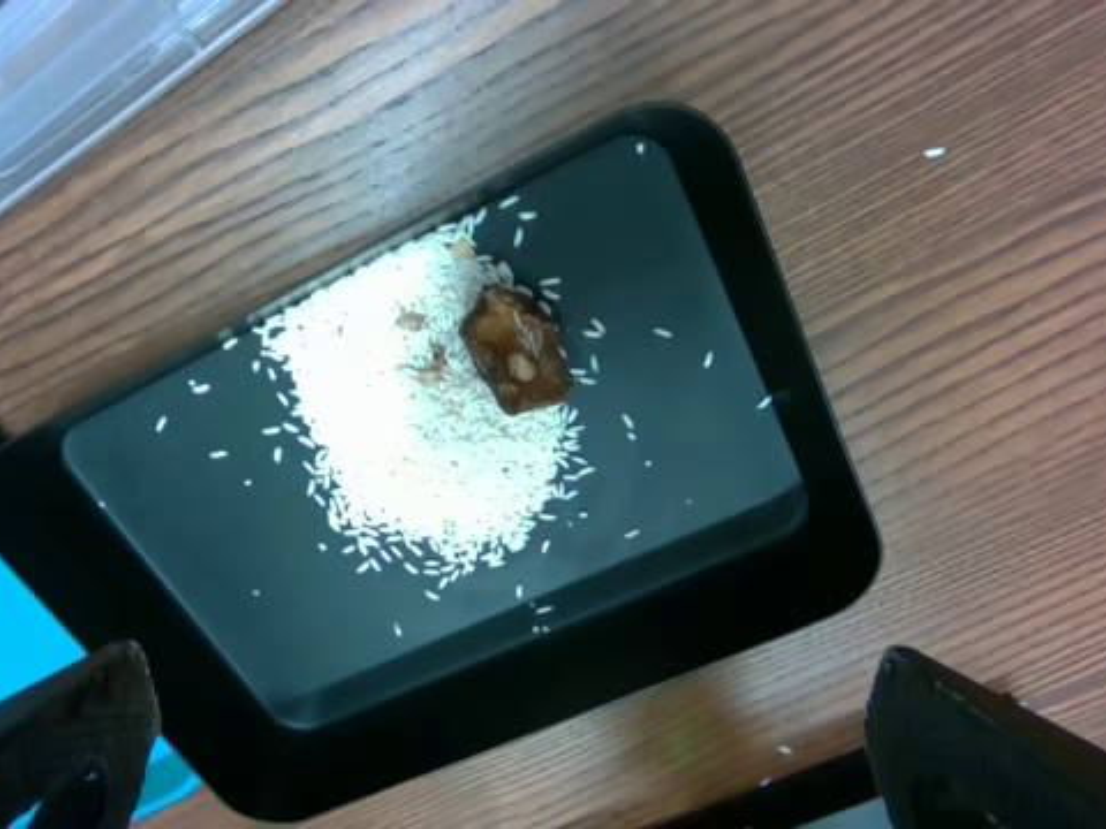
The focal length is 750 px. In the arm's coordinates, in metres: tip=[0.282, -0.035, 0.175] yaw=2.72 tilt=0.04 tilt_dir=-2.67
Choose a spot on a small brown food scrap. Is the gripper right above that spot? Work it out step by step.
Small brown food scrap: at (510, 335)
Where the gripper would land: (497, 329)
Offset right in the picture ≈ 0.004 m
Offset up in the picture ≈ -0.002 m
Picture right, in the arm's axes = (cos(yaw), sin(yaw)) = (cos(2.72), sin(2.72)) = (-0.912, 0.409)
Picture up, in the arm's axes = (-sin(yaw), cos(yaw)) = (-0.409, -0.912)
Move = offset right × picture right + offset up × picture up = 0.004 × (-0.912, 0.409) + (-0.002) × (-0.409, -0.912) = (-0.003, 0.003) m
Target = tip + move = (0.282, -0.035) + (-0.003, 0.003) = (0.279, -0.032) m
Length of the move = √((-0.003)² + 0.003²) = 0.004 m
Lined up (within 0.02 m)? 0.004 < 0.02, so yes
